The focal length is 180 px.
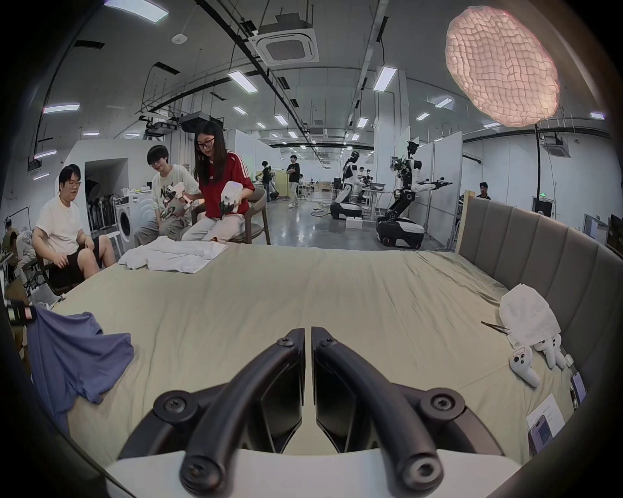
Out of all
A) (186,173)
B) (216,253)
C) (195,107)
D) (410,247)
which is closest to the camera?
(216,253)

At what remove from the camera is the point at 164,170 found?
1182 millimetres

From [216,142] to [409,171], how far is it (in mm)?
2246

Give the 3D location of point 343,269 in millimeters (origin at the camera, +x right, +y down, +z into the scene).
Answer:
(124, 78, 712)

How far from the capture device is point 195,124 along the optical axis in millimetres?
4610

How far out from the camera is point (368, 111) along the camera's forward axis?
5.075 metres

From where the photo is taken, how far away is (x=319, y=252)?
87.8cm

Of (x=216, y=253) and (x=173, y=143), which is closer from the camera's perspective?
(x=216, y=253)

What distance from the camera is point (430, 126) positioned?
16.789 feet

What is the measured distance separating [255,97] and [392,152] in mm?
5110

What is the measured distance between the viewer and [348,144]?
248.48 inches

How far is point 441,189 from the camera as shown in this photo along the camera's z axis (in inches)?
94.10

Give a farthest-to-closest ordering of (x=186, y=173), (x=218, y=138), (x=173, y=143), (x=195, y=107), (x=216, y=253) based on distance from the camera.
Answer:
(x=173, y=143) → (x=195, y=107) → (x=186, y=173) → (x=218, y=138) → (x=216, y=253)

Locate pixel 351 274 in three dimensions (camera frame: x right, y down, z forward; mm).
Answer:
(149, 93, 672)

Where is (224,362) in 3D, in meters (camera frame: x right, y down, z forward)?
(-0.174, 0.225, 0.295)

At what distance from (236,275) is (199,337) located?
313 millimetres

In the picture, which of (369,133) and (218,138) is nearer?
(218,138)

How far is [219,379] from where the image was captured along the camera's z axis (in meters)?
0.258

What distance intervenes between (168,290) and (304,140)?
25.195 ft

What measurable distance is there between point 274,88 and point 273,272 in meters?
5.581

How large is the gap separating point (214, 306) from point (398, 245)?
2.407 metres

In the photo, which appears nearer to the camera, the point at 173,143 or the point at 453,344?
the point at 453,344

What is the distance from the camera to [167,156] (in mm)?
1160
